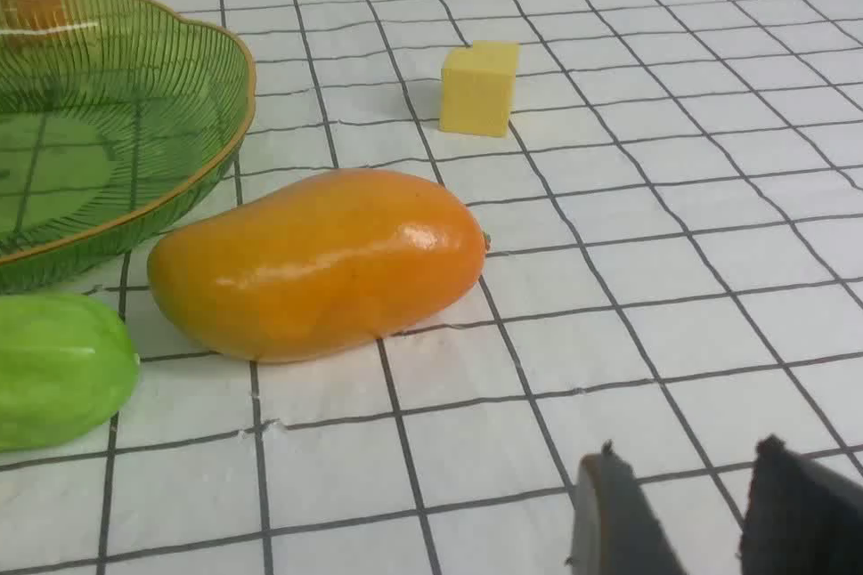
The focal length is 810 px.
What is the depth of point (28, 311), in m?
0.247
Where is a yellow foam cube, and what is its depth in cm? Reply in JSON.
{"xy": [479, 68], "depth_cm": 40.1}
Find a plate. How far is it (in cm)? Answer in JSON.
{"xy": [20, 126], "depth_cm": 42.7}
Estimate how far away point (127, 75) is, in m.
0.449
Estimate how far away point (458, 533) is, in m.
0.243
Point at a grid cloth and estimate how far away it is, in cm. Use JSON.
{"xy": [689, 319], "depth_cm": 31.5}
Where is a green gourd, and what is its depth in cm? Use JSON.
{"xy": [4, 371], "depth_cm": 24.0}
